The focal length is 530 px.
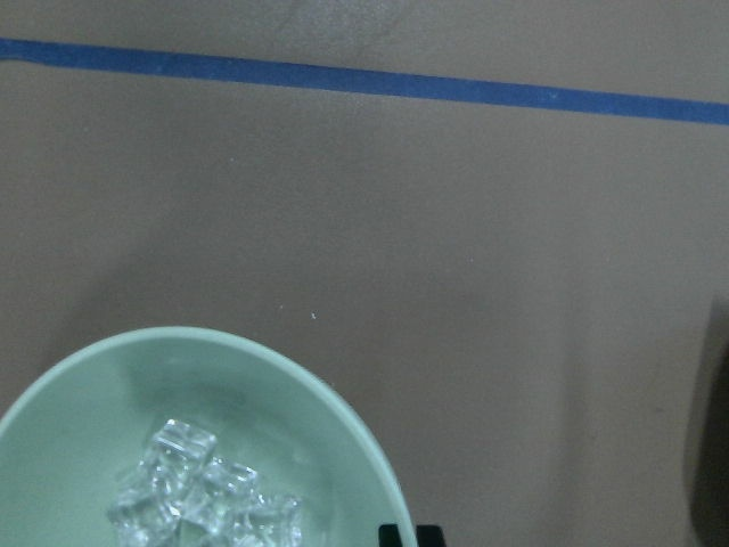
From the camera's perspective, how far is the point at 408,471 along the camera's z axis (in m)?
0.227

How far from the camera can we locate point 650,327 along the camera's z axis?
0.793ft

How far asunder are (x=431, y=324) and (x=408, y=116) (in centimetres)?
9.1

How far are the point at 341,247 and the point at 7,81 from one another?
0.489 ft

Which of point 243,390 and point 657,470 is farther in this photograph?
point 657,470

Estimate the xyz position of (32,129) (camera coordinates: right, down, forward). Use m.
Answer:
(-0.134, -0.057, 0.210)

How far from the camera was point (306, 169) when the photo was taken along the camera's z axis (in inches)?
8.79

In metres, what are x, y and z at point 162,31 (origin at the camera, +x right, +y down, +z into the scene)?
(-0.084, -0.099, 0.217)

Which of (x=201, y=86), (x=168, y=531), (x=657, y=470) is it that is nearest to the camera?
(x=168, y=531)

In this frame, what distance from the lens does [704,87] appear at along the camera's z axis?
24.7 cm

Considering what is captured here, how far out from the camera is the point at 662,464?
24.1 cm

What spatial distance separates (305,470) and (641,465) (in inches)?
6.03

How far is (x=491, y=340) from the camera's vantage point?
0.232m

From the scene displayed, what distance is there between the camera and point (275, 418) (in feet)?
0.687

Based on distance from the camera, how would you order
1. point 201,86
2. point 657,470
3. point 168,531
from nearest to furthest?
point 168,531, point 201,86, point 657,470

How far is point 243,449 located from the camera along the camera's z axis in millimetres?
206

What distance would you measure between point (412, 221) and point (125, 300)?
4.85 inches

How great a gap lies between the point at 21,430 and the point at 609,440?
0.782 ft

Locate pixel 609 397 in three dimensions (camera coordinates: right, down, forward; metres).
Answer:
(0.111, 0.057, 0.239)

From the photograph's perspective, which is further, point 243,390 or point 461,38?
point 461,38

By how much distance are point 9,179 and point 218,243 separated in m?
0.085

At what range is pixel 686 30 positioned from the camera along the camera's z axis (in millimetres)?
246
